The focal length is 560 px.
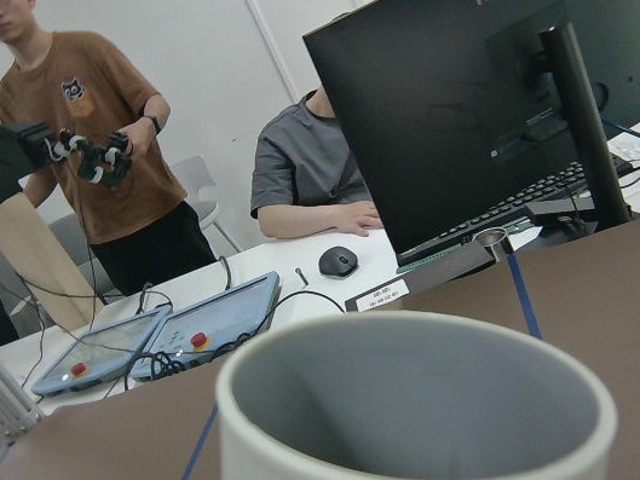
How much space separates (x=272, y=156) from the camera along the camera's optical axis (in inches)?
61.15

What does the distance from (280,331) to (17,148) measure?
1.466 metres

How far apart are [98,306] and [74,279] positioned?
10.9cm

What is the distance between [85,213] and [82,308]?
1.371 ft

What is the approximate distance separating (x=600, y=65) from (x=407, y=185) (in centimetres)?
31.8

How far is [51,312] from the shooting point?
5.328 feet

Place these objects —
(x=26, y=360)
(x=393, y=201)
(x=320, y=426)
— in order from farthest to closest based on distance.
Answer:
(x=26, y=360) > (x=393, y=201) > (x=320, y=426)

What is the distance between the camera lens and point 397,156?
0.715 m

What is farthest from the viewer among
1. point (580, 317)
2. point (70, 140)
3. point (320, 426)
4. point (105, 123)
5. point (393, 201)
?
point (105, 123)

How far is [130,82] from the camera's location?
6.121ft

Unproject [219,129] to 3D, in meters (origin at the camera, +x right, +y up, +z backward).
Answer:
(-0.478, 0.527, -2.694)

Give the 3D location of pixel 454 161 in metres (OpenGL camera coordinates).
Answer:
(0.179, 0.105, -0.736)

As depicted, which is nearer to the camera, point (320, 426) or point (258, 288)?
point (320, 426)

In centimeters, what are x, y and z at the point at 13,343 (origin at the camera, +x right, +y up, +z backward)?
(-95.8, -32.6, -180.4)

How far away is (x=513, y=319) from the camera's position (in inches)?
23.14

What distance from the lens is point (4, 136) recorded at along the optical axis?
139.6 cm

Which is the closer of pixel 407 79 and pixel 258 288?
pixel 407 79

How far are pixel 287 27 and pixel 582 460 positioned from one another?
254.4 cm

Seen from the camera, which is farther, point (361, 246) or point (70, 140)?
point (70, 140)

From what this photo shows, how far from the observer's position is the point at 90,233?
194.0 centimetres

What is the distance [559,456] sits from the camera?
134 mm

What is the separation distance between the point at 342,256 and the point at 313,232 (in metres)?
0.295

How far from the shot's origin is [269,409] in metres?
0.152
